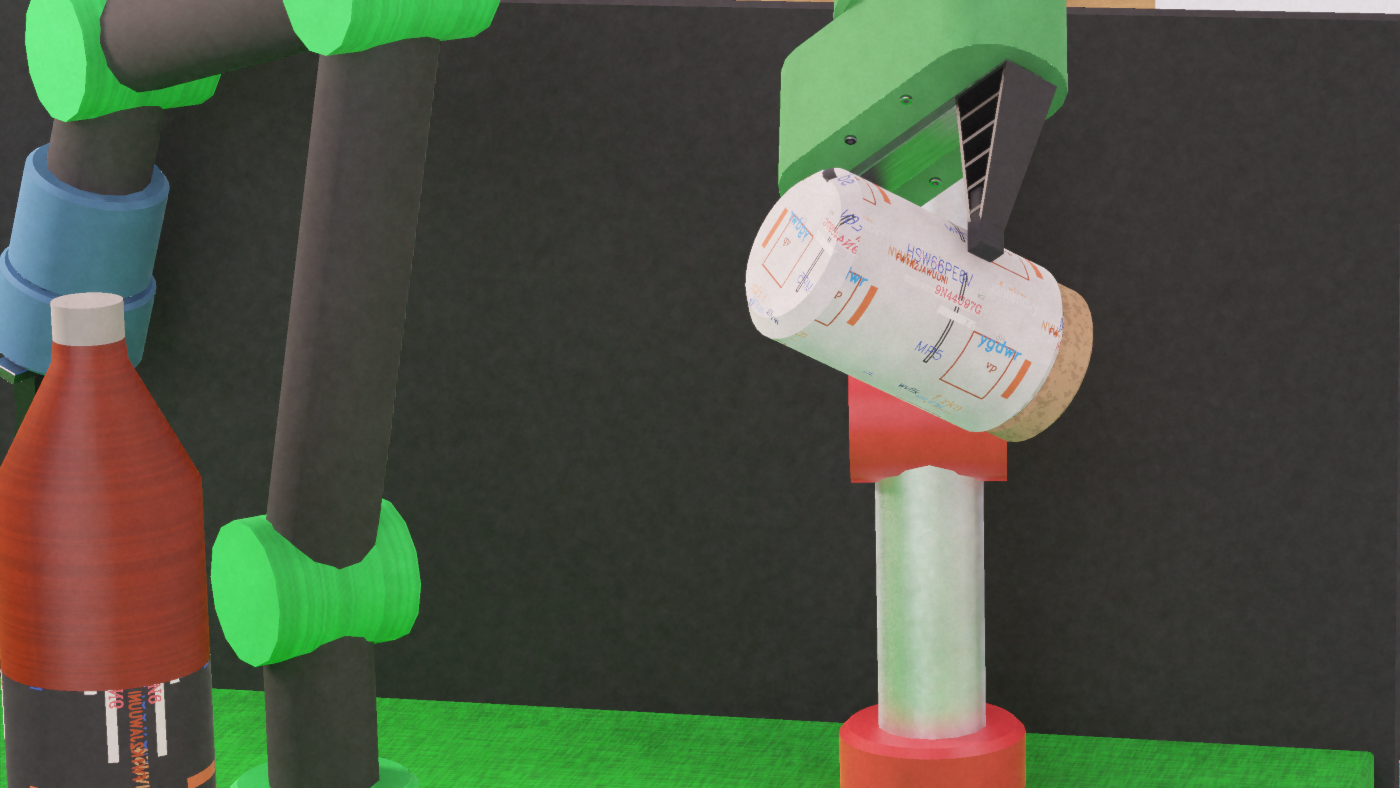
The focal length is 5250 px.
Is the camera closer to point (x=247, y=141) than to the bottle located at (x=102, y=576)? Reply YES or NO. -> NO
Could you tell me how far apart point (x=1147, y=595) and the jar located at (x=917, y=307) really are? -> That's roughly 0.63 metres.
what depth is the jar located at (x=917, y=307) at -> Close to 1.97 metres.
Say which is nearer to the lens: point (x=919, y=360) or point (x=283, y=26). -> The nearer one is point (x=919, y=360).
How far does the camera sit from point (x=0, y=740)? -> Close to 2.63 metres.
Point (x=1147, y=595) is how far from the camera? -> It's about 2.57 metres away.
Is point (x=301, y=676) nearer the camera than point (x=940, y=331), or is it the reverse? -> That would be point (x=940, y=331).
